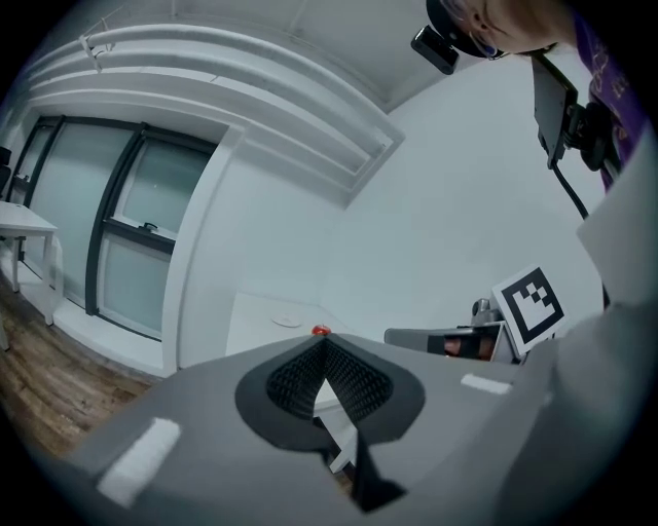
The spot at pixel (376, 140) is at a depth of 96.8 centimeters.
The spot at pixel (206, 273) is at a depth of 81.2 centimeters.
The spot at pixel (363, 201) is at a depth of 109.7 centimeters.
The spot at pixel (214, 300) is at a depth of 83.9 centimeters.
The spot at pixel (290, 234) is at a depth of 106.0 centimeters.
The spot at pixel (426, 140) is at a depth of 71.4 centimeters.
